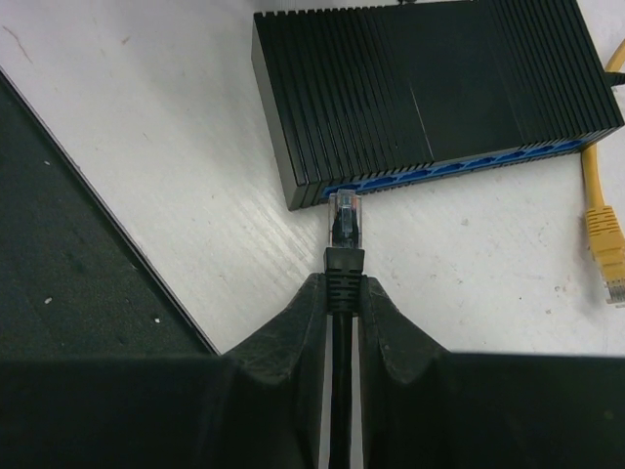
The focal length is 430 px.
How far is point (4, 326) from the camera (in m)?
0.133
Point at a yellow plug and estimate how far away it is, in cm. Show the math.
Location: (608, 244)
Edge pixels: (599, 206), (623, 305)
Apparent size = sqrt((623 - 599)^2 + (305 - 206)^2) = 102 px
Real size: about 4.4 cm
Depth = focal length * real size / apparent size = 430 * 4.4 / 102 = 18.5 cm
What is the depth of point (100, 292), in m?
0.142
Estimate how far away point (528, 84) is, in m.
0.168
